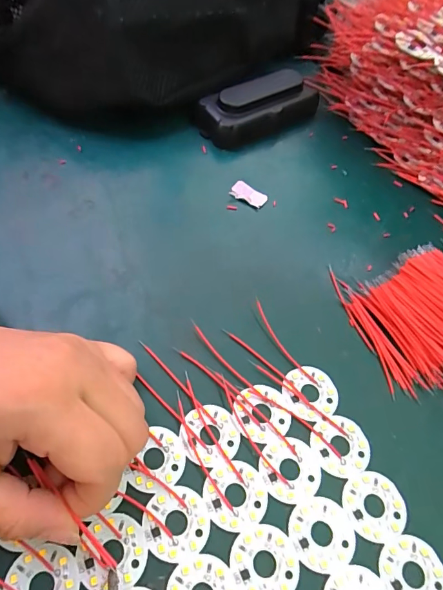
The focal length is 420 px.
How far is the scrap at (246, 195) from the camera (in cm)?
30.8
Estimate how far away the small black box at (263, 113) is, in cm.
34.5
